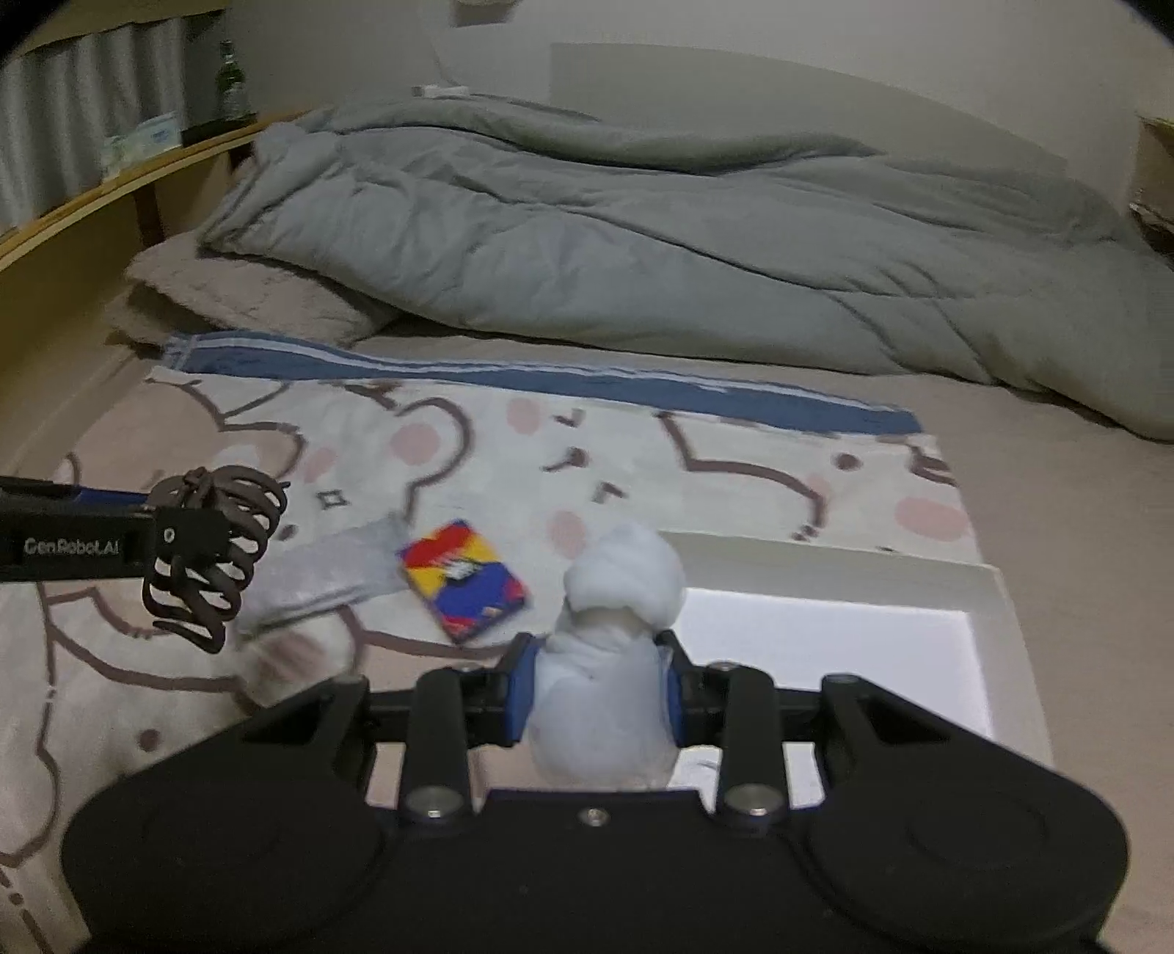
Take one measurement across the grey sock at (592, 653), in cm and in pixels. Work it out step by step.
Actual span ≈ 2.9 cm
Opposite edges: (539, 651), (665, 658)
Apparent span = sqrt((665 - 539)^2 + (658 - 651)^2) = 126 px
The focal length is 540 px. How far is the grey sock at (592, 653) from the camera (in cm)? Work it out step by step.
Depth = focal length * actual span / apparent span = 540 * 2.9 / 126 = 12.4 cm
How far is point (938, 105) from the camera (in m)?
0.722
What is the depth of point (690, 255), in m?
0.616
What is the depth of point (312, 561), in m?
0.367
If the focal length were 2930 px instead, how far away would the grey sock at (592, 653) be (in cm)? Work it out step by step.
Depth = focal length * actual span / apparent span = 2930 * 2.9 / 126 = 67.4 cm
